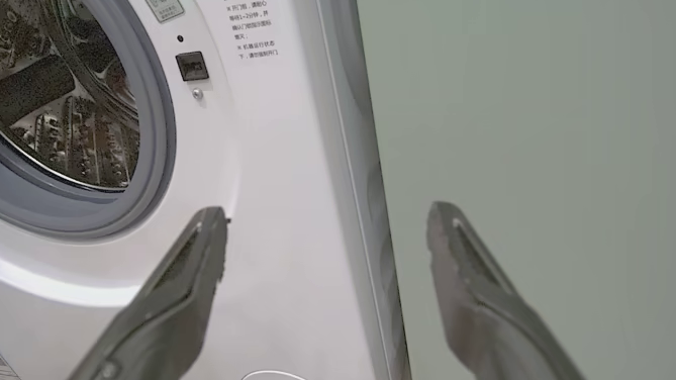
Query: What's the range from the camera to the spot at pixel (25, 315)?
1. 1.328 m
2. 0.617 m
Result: 2
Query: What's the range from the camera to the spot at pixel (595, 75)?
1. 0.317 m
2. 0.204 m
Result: 1
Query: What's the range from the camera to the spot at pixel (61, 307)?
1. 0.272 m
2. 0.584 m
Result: 2
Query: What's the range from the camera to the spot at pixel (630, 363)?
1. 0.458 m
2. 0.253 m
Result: 1
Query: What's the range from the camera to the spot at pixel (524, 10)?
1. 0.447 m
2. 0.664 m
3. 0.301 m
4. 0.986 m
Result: 3
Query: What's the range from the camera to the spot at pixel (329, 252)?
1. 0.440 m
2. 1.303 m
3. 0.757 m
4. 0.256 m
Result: 1
